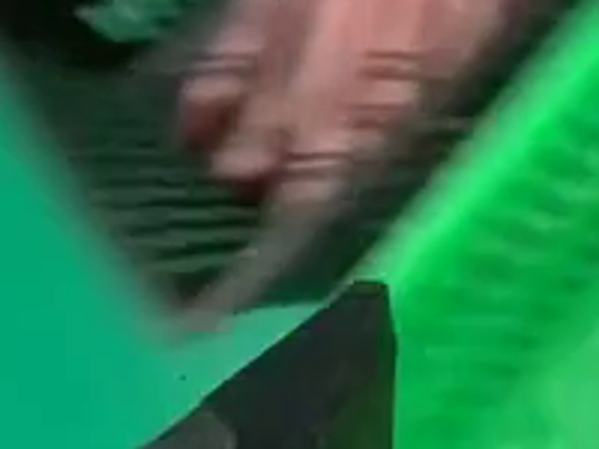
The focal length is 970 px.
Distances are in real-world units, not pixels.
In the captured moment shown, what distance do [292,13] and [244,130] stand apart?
30mm

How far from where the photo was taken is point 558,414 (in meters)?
0.187

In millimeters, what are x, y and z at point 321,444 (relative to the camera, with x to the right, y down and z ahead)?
(2, 15, 70)

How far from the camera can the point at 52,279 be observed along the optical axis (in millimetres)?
261

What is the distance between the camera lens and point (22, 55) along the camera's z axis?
222mm

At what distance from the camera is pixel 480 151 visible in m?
0.149

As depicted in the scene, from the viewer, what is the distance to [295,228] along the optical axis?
0.169 m

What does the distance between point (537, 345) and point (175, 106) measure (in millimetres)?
105

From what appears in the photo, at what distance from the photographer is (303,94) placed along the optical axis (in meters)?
0.220

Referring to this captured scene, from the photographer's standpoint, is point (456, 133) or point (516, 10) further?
point (516, 10)

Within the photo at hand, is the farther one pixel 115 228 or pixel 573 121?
pixel 115 228

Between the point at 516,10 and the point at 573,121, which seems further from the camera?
the point at 516,10

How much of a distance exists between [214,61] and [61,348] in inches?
3.19

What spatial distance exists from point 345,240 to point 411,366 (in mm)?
26

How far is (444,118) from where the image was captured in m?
0.176

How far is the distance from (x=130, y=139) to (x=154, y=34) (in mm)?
33

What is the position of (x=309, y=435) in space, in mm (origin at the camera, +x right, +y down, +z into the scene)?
(1, 15, 71)

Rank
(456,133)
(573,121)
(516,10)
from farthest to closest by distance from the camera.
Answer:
1. (516,10)
2. (456,133)
3. (573,121)

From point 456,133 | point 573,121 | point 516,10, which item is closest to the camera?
point 573,121

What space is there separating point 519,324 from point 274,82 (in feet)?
0.272

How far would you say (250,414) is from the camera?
0.247 feet

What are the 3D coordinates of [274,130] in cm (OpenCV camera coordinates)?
(-0.5, -2.1, 22.1)

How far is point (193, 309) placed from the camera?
17.0cm
